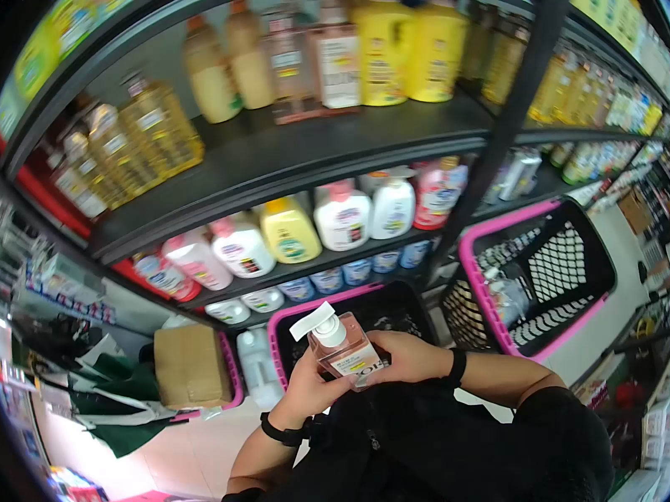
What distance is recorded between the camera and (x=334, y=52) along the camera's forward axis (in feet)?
0.96

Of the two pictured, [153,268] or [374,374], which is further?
[153,268]

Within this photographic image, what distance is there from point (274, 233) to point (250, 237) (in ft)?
0.17

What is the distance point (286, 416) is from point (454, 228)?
26.29 inches

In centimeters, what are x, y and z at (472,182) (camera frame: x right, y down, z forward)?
(34.8, -17.6, 57.3)

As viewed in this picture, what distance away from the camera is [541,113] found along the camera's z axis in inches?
14.56

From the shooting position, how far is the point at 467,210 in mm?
637

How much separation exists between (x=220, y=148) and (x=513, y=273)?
1.12 metres

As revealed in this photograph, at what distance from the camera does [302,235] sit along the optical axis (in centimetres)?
57.5

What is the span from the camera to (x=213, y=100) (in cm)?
38.3

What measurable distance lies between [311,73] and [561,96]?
554mm

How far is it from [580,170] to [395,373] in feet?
3.35

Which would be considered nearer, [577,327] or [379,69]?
[379,69]

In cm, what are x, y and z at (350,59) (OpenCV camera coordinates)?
(1.5, -28.4, 30.7)

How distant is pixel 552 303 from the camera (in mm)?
733

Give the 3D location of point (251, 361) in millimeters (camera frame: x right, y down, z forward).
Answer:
(-333, 426, 898)

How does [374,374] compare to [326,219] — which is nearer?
[374,374]

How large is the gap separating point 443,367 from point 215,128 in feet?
2.03

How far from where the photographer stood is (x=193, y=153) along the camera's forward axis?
1.268 feet

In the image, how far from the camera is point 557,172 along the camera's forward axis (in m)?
0.75

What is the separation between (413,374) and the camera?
33.9 centimetres
